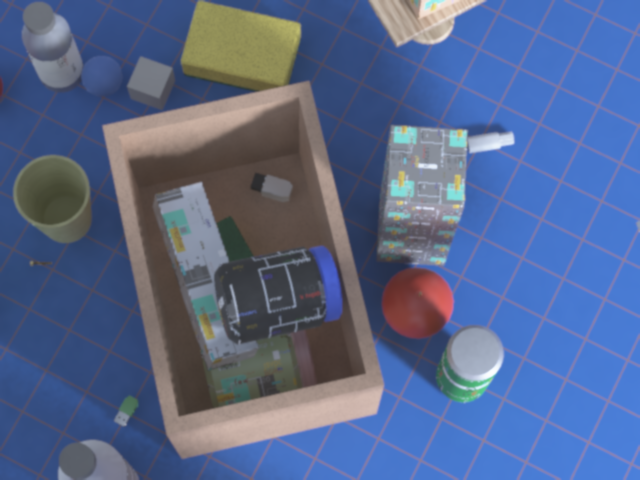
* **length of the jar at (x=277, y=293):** 11cm
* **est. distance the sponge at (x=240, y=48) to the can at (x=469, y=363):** 43cm
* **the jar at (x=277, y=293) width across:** 7cm
